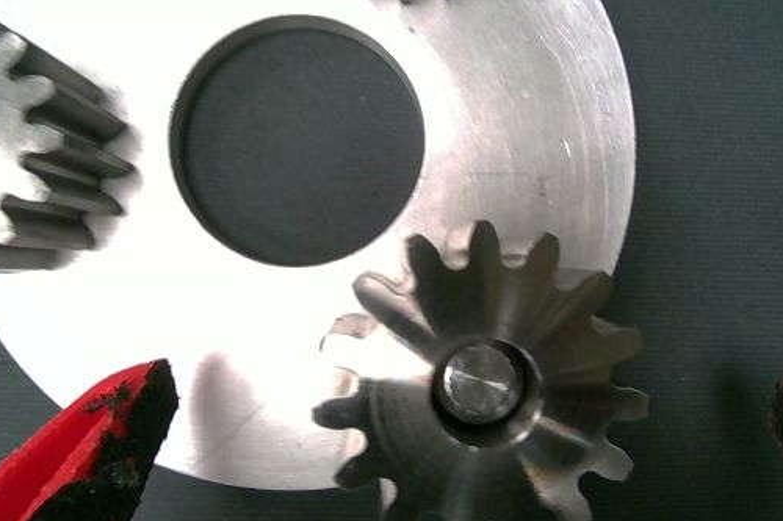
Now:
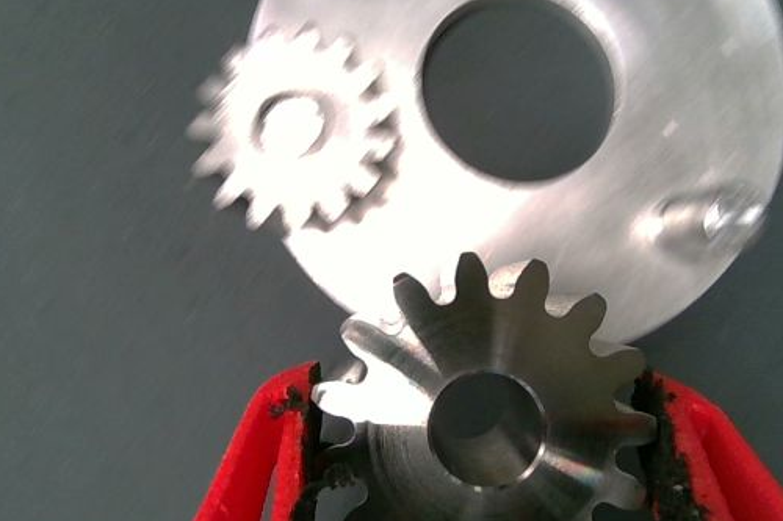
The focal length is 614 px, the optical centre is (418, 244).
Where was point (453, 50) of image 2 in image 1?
[235, 87]
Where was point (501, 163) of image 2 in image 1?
[287, 237]
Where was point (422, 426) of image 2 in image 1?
moved
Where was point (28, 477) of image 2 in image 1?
out of view
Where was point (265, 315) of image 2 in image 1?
out of view
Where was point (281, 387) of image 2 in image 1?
on the gripper
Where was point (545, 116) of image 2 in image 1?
[348, 180]
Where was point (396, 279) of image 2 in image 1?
moved
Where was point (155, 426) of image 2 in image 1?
out of view
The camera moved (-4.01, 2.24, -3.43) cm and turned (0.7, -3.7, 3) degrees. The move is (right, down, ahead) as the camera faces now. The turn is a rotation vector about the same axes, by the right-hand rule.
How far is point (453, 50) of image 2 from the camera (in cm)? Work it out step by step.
In image 1: (235, 87)
Lens distortion: small
Corrected for the turn = (235, 87) rotated by (-0.7, 3.7, -3) degrees = (270, 106)
Disparity in x = 270 - 453 = -183 px
Pixels from centre = 270 - 418 = -148 px
Depth = (focal length * move right - pixels from centre * move ahead) / disparity = (614 * (-4.01) - (-148) * (-3.43)) / (-183) = (-2462.14 - 507.64) / (-183) = -2969.78 / (-183) = 16.2 cm
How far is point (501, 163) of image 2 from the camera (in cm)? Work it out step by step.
In image 1: (287, 237)
Lens distortion: small
Corrected for the turn = (287, 237) rotated by (-0.7, 3.7, -3) degrees = (328, 250)
Disparity in x = 328 - 501 = -173 px
Pixels from centre = 328 - 418 = -90 px
Depth = (focal length * move right - pixels from centre * move ahead) / disparity = (614 * (-4.01) - (-90) * (-3.43)) / (-173) = (-2462.14 - 308.7) / (-173) = -2770.84 / (-173) = 16.0 cm
